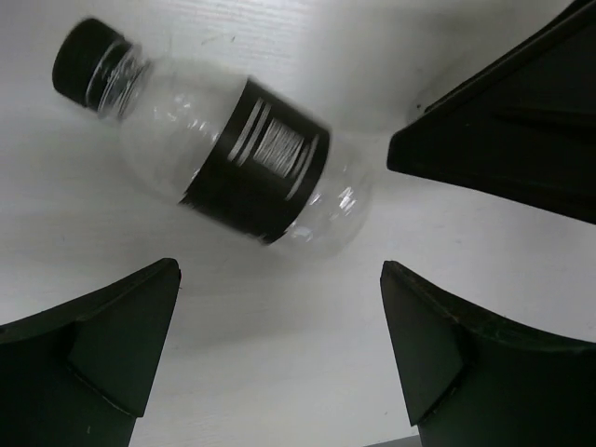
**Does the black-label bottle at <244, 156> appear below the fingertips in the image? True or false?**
False

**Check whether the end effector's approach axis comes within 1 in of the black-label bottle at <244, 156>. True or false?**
False

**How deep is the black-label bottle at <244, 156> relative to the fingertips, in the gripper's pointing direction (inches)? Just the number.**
1.0

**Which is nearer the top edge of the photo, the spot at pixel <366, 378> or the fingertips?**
The fingertips

